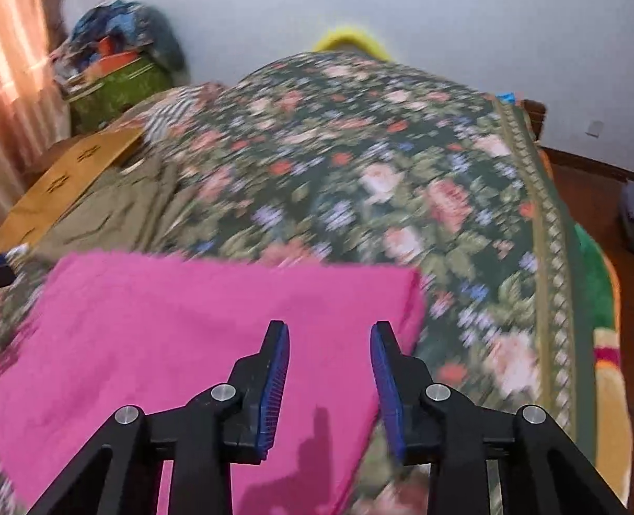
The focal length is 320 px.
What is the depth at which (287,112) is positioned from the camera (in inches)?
20.48

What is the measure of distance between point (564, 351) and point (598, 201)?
56.64 inches

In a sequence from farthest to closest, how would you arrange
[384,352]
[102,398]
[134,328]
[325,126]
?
[325,126] > [134,328] > [102,398] > [384,352]

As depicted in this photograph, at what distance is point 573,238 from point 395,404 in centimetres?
31.4

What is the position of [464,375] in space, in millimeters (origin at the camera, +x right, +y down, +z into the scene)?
(105, 86, 204)

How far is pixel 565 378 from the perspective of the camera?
191 millimetres

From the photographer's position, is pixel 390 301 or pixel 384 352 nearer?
pixel 384 352

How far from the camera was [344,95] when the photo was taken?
52.1 cm

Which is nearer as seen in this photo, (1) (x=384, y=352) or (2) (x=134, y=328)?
(1) (x=384, y=352)

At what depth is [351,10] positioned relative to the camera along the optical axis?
107.8 cm

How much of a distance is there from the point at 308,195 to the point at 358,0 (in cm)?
126.4

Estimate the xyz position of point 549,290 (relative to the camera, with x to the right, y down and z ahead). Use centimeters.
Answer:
(21.1, 3.1, 23.8)

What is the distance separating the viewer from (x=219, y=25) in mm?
1234

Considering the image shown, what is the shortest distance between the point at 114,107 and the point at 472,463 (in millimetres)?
1722

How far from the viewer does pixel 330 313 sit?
0.701 ft

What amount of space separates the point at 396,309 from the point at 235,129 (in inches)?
18.04

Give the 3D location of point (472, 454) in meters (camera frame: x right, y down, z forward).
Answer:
(0.033, 0.042, 0.054)

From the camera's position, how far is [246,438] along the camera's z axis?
2.61 inches

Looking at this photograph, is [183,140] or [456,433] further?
[183,140]

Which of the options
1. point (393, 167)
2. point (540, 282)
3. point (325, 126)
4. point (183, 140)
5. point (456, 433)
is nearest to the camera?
point (456, 433)

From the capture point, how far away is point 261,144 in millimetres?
406

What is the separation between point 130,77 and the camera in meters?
1.23

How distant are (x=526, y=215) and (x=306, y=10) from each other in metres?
1.36
